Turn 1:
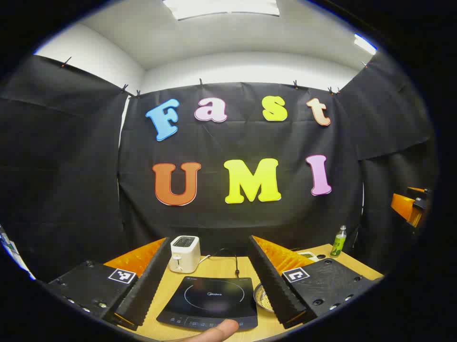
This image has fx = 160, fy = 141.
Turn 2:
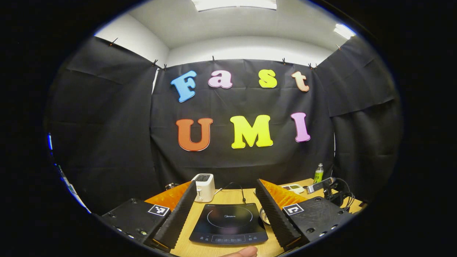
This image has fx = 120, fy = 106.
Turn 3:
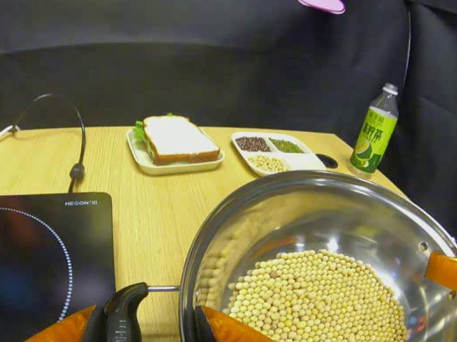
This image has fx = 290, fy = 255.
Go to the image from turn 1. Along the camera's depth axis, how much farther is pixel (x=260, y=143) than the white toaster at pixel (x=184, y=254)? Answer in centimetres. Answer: 46.8
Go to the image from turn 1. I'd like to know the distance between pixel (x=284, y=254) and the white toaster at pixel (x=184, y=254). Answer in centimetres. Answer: 56.2
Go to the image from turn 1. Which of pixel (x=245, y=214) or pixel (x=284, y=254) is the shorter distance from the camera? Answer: pixel (x=284, y=254)
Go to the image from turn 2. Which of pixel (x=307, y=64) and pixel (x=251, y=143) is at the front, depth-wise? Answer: pixel (x=251, y=143)
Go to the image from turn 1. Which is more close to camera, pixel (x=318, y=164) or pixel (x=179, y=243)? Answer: pixel (x=179, y=243)
